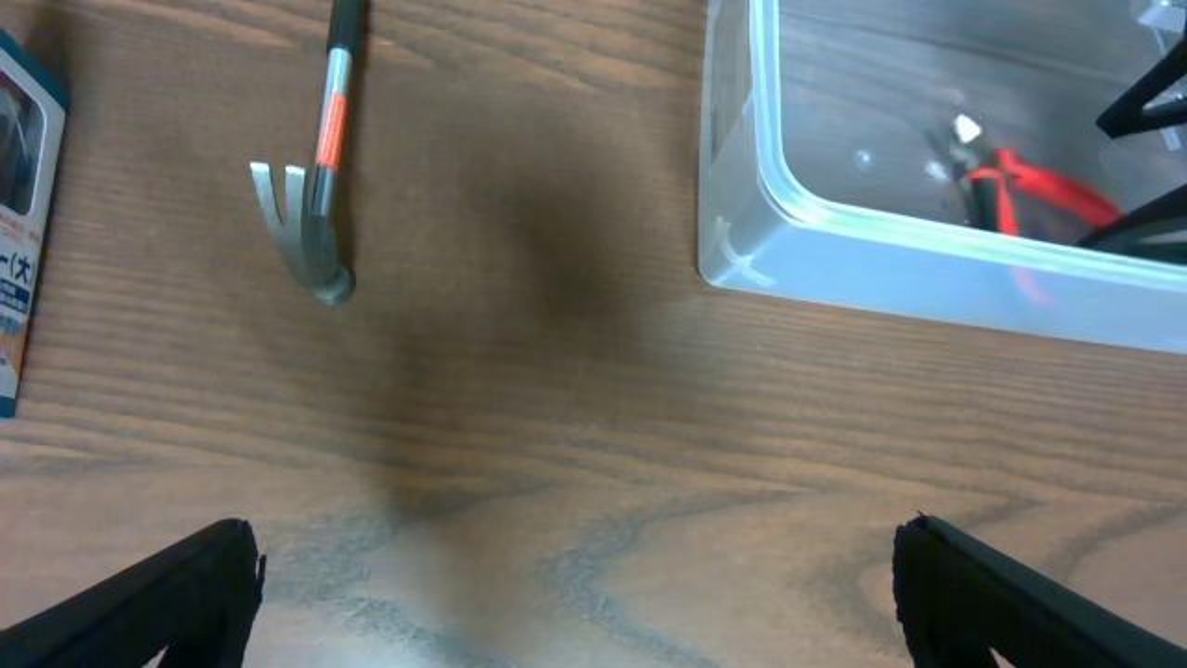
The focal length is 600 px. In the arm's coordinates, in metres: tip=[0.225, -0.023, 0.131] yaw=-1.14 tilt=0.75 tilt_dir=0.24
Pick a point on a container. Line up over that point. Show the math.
Container: at (779, 205)
Spot straight below the gripper: (526, 523)
Offset right in the image: about 0.063 m
Offset up in the image: about 0.091 m
Image right, in the arm's axes = (cos(yaw), sin(yaw)) = (cos(-1.14), sin(-1.14)) = (0.418, -0.909)
Image up, in the arm's axes = (-sin(yaw), cos(yaw)) = (0.909, 0.418)
Move = offset right * image right + offset up * image up = 0.063 * (0.418, -0.909) + 0.091 * (0.909, 0.418) = (0.109, -0.019) m
Goal = tip + move = (0.225, -0.023) + (0.109, -0.019) = (0.334, -0.042) m
Distance to move = sqrt(0.109^2 + (-0.019)^2) = 0.111 m
Lined up before moving (within 0.02 m)? 0.111 >= 0.02, so no
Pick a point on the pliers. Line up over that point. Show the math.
Pliers: at (1030, 186)
Spot straight below the gripper: (526, 523)
Offset right in the image: about 0.258 m
Offset up in the image: about 0.171 m
Image right, in the arm's axes = (cos(yaw), sin(yaw)) = (cos(-1.14), sin(-1.14)) = (0.418, -0.909)
Image up, in the arm's axes = (-sin(yaw), cos(yaw)) = (0.909, 0.418)
Move = offset right * image right + offset up * image up = 0.258 * (0.418, -0.909) + 0.171 * (0.909, 0.418) = (0.263, -0.163) m
Goal = tip + move = (0.225, -0.023) + (0.263, -0.163) = (0.488, -0.186) m
Distance to move = sqrt(0.263^2 + (-0.163)^2) = 0.309 m
Lined up before moving (within 0.02 m)? 0.309 >= 0.02, so no
